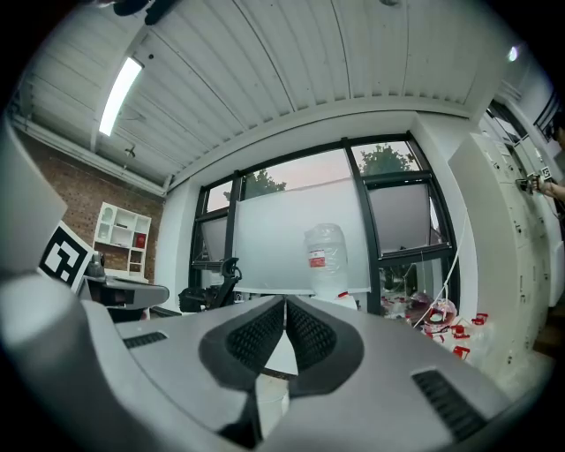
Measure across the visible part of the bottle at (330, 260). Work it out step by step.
Physical size ≈ 22.8 cm
Edge pixels: (308, 263), (346, 258)
Size in pixels = √((346 - 308)² + (263 - 258)²) = 38 px
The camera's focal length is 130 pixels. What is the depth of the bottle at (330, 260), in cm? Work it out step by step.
Distance = focal length · physical size / size in pixels = 130 · 22.8 / 38 = 78.0 cm
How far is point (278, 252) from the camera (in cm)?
150.1
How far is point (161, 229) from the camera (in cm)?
224.0
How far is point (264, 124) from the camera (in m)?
1.51
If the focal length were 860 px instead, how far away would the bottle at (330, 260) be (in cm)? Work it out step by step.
Distance = focal length · physical size / size in pixels = 860 · 22.8 / 38 = 516.0 cm
